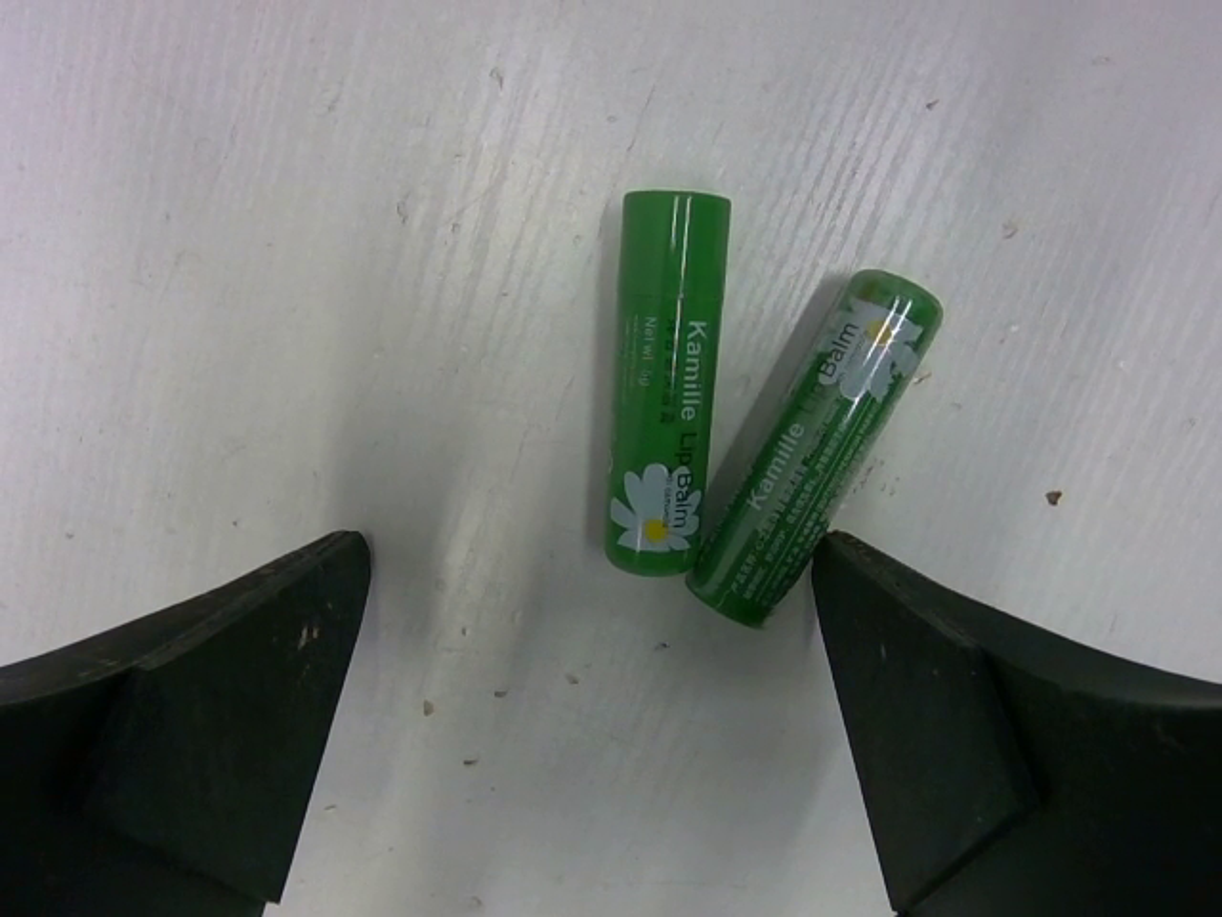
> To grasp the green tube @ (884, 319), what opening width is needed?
About 0.7 inches
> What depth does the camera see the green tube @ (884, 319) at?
About 5.1 inches
